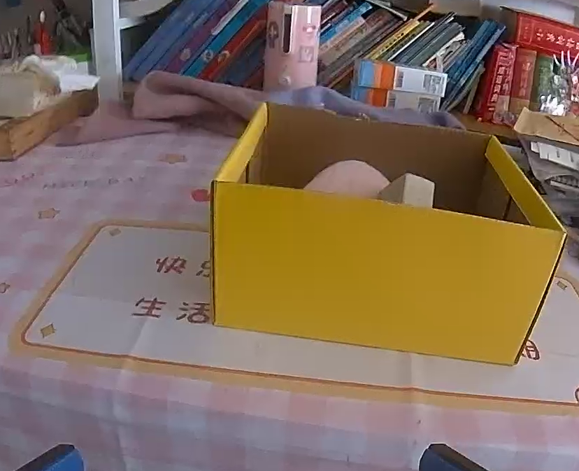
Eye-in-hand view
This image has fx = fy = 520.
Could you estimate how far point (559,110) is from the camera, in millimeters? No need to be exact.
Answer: Around 790mm
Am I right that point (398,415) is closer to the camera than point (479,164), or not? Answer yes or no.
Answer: Yes
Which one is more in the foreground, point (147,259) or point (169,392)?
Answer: Point (169,392)
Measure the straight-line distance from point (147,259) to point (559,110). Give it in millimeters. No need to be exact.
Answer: Around 712mm
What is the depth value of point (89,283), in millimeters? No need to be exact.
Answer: Around 428mm
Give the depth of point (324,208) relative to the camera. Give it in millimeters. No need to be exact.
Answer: Around 333mm
